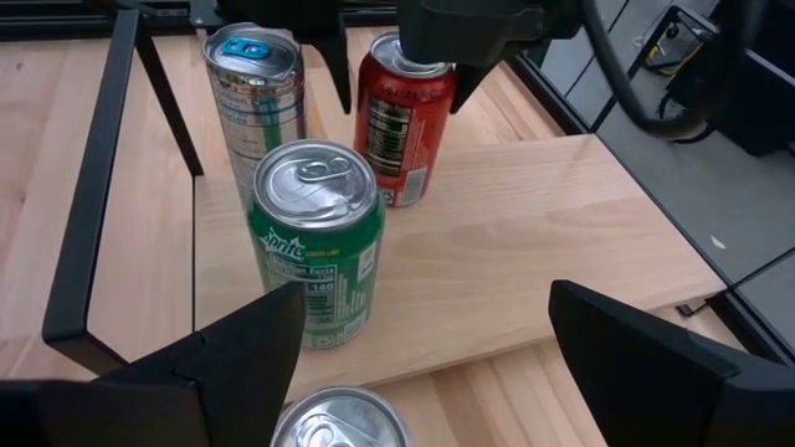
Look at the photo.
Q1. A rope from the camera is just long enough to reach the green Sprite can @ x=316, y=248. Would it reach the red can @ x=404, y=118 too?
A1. no

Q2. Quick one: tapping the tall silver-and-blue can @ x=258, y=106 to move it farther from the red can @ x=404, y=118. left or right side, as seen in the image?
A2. right

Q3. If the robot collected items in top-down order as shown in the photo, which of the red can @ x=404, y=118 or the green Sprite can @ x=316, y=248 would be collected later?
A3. the green Sprite can

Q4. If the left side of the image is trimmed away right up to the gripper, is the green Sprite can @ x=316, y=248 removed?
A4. yes

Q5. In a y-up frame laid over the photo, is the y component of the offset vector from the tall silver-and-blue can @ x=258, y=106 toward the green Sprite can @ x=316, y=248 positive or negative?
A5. negative

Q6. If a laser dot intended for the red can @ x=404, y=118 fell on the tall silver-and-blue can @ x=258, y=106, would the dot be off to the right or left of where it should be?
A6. left

